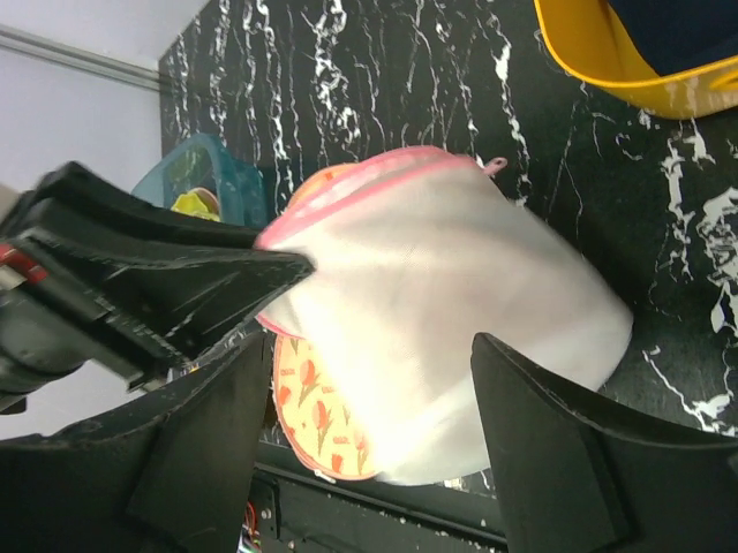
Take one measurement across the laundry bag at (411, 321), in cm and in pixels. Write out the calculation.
Real size: about 14.9 cm
Edges: (333, 382), (542, 222)
Size in the image = sqrt((542 - 333)^2 + (382 - 222)^2) = 263 px
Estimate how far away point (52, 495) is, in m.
0.052
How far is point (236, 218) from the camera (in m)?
0.533
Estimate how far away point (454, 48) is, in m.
0.400
